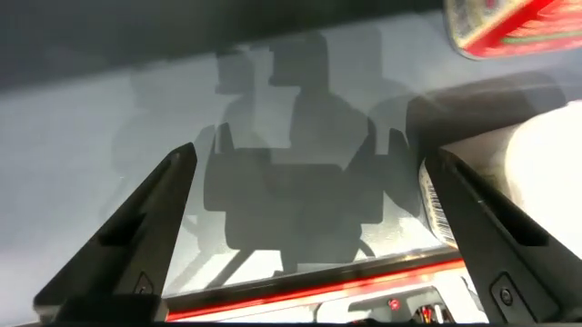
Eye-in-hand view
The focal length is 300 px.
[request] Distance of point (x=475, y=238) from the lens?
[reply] 0.096 m
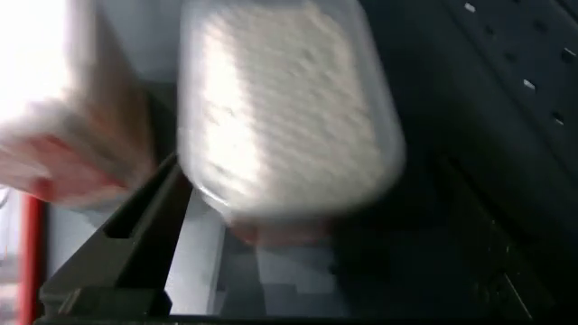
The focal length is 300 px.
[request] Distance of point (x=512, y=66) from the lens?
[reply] 0.181 m
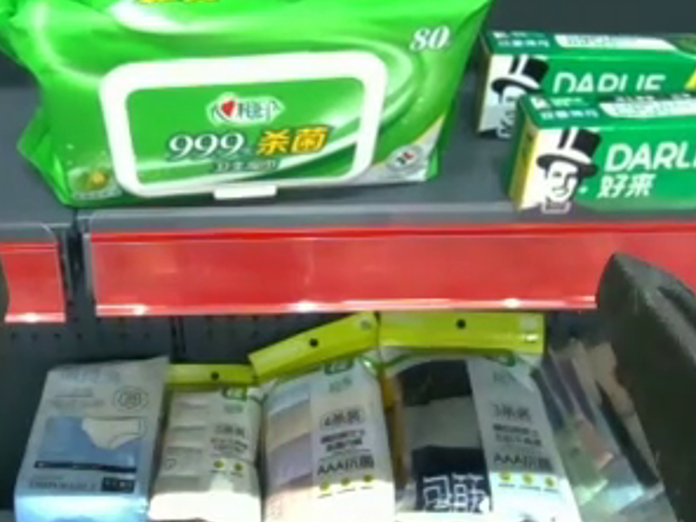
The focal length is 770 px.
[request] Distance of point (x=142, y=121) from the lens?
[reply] 0.302 m
